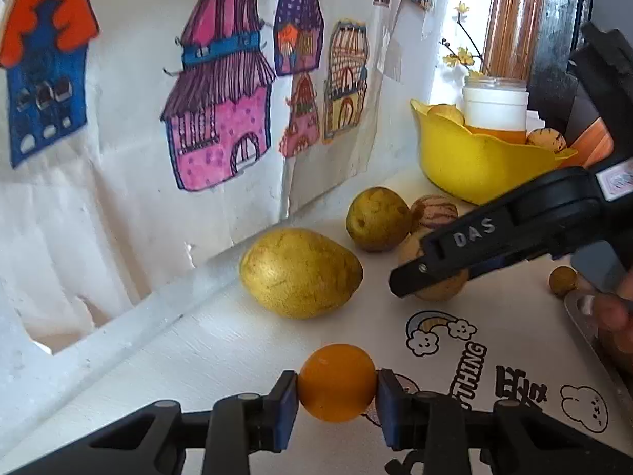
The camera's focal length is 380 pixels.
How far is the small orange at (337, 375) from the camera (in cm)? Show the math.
Actual span ≈ 3.0 cm
Endpoints: (337, 344), (337, 422)
Span in the image = 422 - 344 = 78 px
Distance from the camera = focal length * actual span / span in the image = 380 * 3.0 / 78 = 14.6 cm
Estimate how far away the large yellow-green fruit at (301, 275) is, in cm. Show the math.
Actual span ≈ 6.4 cm
Endpoints: (252, 245), (345, 302)
Span in the image = sqrt((345 - 252)^2 + (302 - 245)^2) = 109 px
Distance from the camera = focal length * actual span / span in the image = 380 * 6.4 / 109 = 22.3 cm
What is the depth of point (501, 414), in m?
0.086
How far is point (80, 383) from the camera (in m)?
0.158
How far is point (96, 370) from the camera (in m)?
0.167
